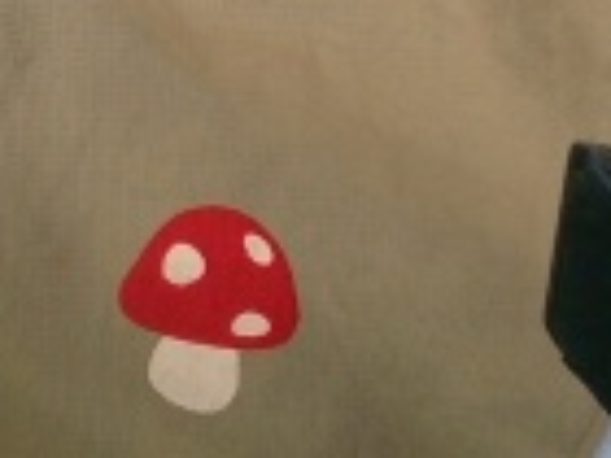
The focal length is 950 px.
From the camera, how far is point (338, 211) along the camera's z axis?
0.149 meters

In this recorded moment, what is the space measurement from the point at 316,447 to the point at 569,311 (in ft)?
0.148

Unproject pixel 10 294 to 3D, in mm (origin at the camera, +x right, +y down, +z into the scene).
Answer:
(-43, 10, 135)

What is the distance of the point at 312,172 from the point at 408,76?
0.97 inches

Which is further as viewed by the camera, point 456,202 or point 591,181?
point 456,202

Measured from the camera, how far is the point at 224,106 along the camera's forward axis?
15.3 cm

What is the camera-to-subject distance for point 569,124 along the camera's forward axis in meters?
0.159

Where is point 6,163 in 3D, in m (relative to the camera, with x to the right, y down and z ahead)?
(-0.047, -0.010, 0.143)

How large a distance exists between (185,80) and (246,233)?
2.9cm

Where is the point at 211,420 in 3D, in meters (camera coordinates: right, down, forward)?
(-0.013, 0.026, 0.133)

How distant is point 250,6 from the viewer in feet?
0.531

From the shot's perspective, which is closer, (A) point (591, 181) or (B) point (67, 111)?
(A) point (591, 181)

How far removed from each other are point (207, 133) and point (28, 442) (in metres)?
0.055

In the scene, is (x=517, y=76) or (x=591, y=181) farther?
(x=517, y=76)

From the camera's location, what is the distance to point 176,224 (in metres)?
0.142

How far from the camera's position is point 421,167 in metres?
0.153

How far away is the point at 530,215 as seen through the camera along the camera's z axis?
0.152m

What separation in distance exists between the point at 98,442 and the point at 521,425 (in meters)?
0.057

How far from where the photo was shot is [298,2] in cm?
16.3

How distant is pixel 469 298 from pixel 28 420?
0.065 m

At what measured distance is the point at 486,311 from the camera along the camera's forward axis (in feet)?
0.472
